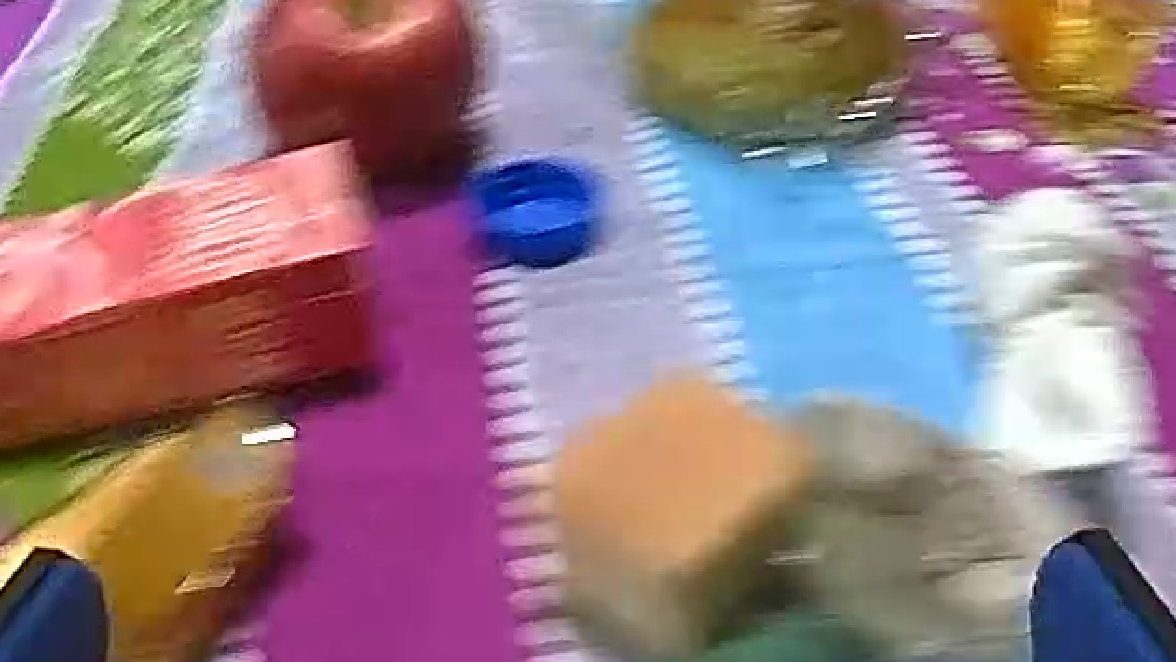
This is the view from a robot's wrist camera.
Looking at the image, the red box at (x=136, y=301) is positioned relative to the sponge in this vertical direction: up.
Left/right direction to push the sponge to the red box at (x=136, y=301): left.
